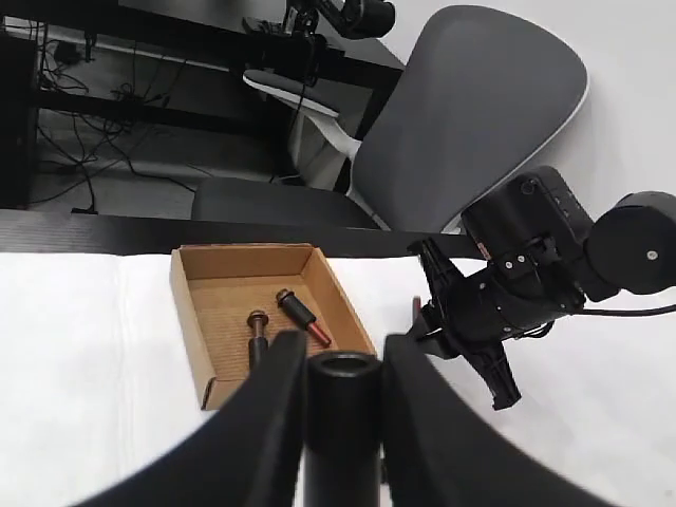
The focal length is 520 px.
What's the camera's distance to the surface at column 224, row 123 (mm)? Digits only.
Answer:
2234
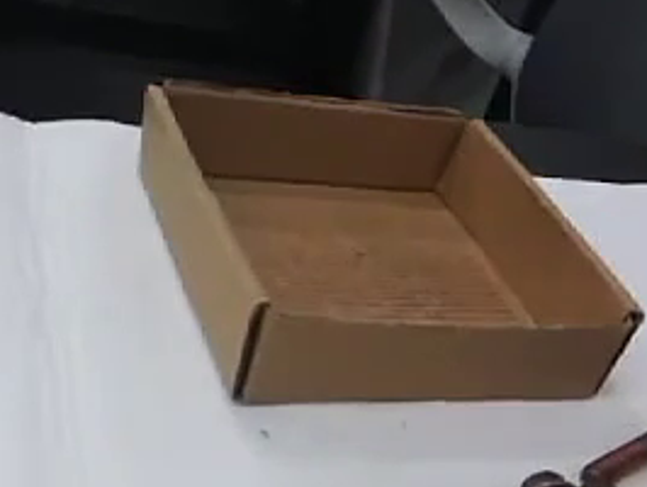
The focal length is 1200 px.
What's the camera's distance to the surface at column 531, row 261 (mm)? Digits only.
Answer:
494
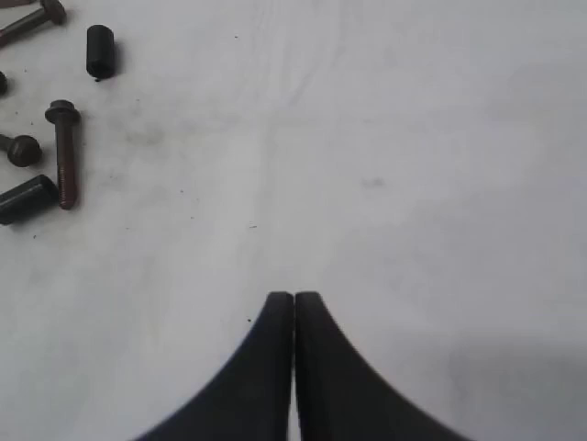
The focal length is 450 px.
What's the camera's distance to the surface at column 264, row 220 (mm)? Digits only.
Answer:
243
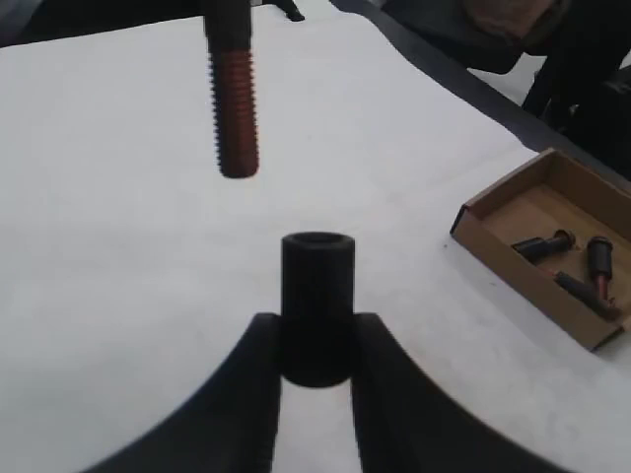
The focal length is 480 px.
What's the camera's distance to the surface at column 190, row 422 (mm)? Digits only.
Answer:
72
